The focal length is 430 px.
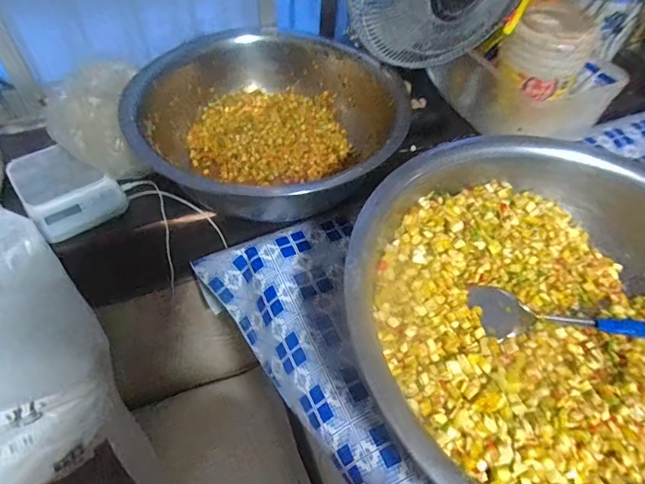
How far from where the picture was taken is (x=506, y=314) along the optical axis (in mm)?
630

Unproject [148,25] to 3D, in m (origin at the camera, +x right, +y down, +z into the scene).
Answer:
(-0.366, -0.455, 0.909)

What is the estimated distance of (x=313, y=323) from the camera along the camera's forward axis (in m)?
0.638

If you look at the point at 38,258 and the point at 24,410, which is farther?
the point at 24,410

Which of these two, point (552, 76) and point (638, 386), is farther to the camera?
point (552, 76)

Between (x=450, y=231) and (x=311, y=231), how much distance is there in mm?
228

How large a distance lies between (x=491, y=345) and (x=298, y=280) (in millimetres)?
295

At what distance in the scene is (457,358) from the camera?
0.562 m

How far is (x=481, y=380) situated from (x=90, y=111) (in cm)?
71.3

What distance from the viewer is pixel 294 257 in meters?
0.704

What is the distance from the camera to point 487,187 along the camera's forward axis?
70.7 cm

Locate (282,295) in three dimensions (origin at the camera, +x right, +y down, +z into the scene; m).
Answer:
(-0.061, 0.082, 0.665)

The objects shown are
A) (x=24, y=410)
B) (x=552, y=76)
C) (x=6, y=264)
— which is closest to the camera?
(x=6, y=264)

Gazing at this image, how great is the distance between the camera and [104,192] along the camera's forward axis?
71.2 centimetres

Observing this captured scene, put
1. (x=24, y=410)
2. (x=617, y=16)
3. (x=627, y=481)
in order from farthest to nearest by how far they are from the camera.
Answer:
1. (x=617, y=16)
2. (x=24, y=410)
3. (x=627, y=481)

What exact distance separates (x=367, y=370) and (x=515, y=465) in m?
0.235

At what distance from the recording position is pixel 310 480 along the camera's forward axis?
1.100m

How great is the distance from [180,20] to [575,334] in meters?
0.968

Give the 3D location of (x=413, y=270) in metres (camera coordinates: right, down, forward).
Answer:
(0.136, 0.042, 0.645)

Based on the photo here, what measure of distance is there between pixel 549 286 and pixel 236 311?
0.510m

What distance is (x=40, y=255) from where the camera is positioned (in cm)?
61.4

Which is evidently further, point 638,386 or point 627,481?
point 638,386

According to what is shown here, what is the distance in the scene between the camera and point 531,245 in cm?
69.2
